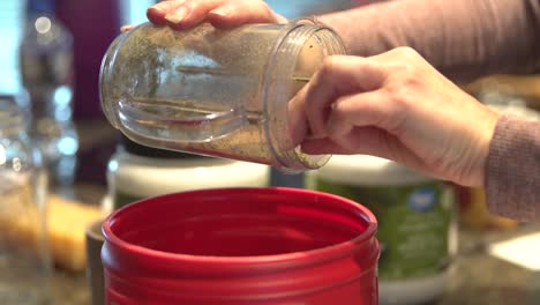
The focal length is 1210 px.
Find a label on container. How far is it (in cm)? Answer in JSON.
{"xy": [407, 225], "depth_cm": 88.8}
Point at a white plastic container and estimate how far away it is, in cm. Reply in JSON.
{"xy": [173, 173], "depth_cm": 86.6}
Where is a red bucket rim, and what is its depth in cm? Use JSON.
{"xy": [244, 259], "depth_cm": 58.8}
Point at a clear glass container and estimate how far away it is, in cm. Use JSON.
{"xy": [216, 89], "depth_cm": 66.8}
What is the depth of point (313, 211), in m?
0.689
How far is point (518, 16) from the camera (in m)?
0.918
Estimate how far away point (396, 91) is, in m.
0.636
